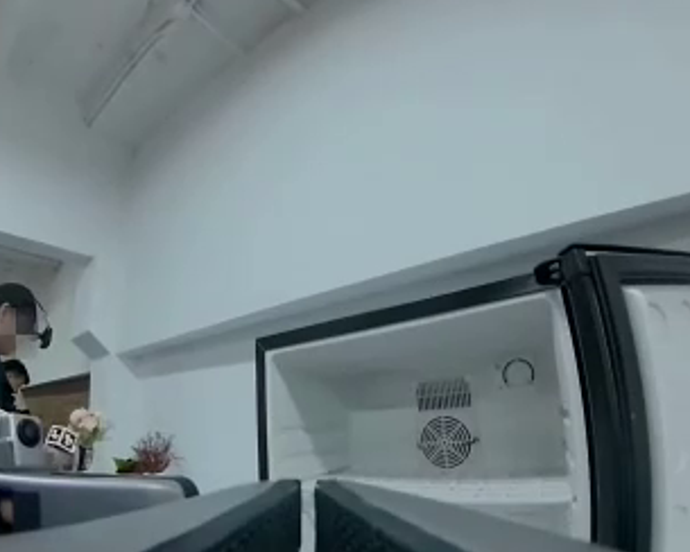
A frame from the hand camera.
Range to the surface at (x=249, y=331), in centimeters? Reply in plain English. The camera is separated from the surface at (x=249, y=331) by 143.4 cm.
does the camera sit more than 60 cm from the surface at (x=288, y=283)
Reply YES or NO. YES
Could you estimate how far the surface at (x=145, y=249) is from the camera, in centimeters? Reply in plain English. The surface at (x=145, y=249) sits 193.5 cm from the camera.
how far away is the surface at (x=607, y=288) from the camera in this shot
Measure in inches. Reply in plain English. The camera sees the surface at (x=607, y=288) at a depth of 9.6 in.
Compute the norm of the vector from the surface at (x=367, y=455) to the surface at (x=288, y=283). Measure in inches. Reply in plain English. The direct distance between the surface at (x=367, y=455) and the surface at (x=288, y=283) works out to 29.4 in.
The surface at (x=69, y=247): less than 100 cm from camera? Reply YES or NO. NO
